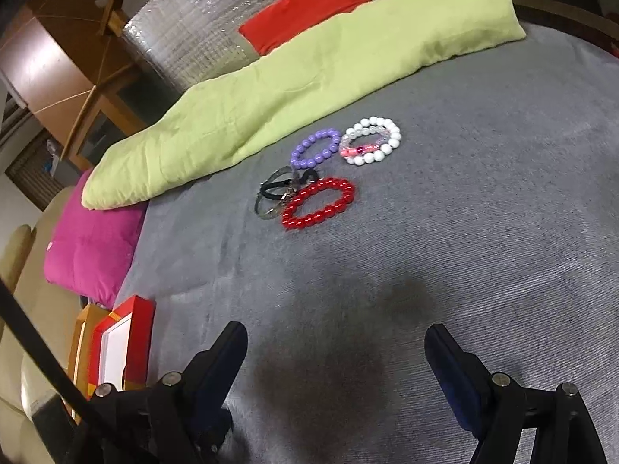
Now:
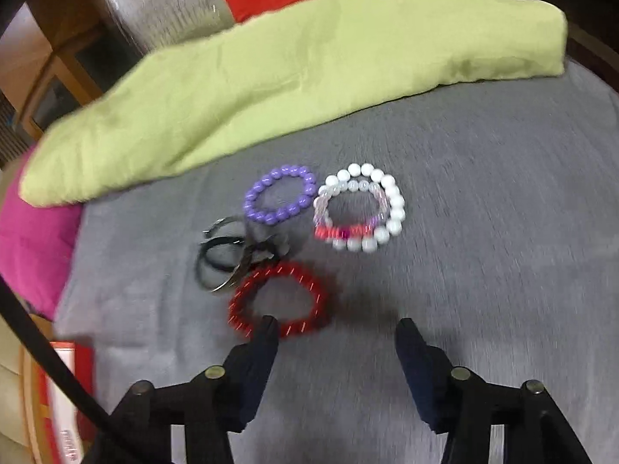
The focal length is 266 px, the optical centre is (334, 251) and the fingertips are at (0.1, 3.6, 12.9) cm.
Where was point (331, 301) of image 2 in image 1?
[355, 191]
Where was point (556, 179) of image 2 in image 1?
[518, 100]
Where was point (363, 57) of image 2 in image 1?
[362, 57]
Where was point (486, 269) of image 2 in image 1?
[463, 152]
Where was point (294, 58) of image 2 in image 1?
[313, 66]
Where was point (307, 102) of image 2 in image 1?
[328, 95]
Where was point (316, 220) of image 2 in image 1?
[341, 149]
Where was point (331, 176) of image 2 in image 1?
[349, 128]
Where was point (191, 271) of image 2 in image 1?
[250, 213]
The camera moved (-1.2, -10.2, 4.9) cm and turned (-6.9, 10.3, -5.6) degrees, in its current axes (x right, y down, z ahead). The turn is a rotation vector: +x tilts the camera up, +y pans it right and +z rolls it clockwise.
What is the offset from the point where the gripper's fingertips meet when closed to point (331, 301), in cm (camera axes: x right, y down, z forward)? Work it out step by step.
Match in image 1: (355, 191)
Lens distortion: small
With the camera's turn undone = (355, 191) rotated by (6.9, -10.3, 5.6) degrees = (315, 156)
Shift in y = 156 - 301 = -145 px
Pixels from centre = 156 - 251 = -95 px
Depth = (focal length * move down - pixels from centre * move ahead) / shift = (266 * (-10.2) - (-95) * 4.9) / (-145) = (-2713.2 - (-465.5)) / (-145) = -2247.7 / (-145) = 15.5 cm
Right of the camera = (x - centre x) * depth / focal length = (331 - 334) * 15.5 / 266 = -0.2 cm
Down from the camera = (y - centre y) * depth / focal length = (301 - 251) * 15.5 / 266 = 2.9 cm
From the fingertips = (right, down, depth) - fingertips = (-0.2, 2.9, 15.5) - (0.1, 3.6, 12.9) = (-0.3, -0.7, 2.6) cm
If I closed now, would that point be between the fingertips? no
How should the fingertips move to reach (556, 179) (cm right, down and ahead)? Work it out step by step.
Match in image 1: (518, 100)
Lens distortion: too large to triangulate
Depth: about 14.5 cm
Right of the camera: about 17.0 cm
Down from the camera: about -5.6 cm
From the fingertips = (right, down, depth) - fingertips = (17.0, -5.6, 14.5) - (0.1, 3.6, 12.9) = (16.9, -9.2, 1.6) cm
If I closed now, would that point be between the fingertips? no
